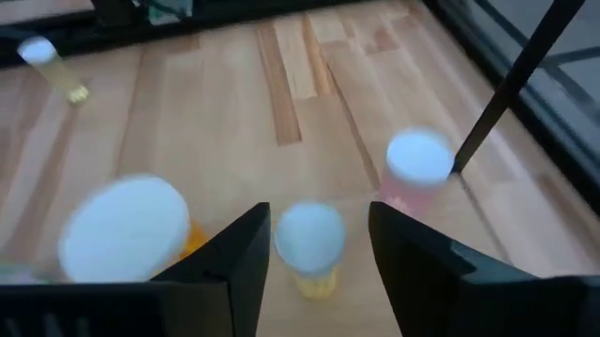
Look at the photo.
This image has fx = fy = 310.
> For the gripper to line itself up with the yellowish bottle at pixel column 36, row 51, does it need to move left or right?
Left.
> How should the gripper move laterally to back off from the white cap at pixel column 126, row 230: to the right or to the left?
Right.
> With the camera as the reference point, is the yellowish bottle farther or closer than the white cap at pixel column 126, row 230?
Farther.
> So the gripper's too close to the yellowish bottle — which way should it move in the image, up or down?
Down.
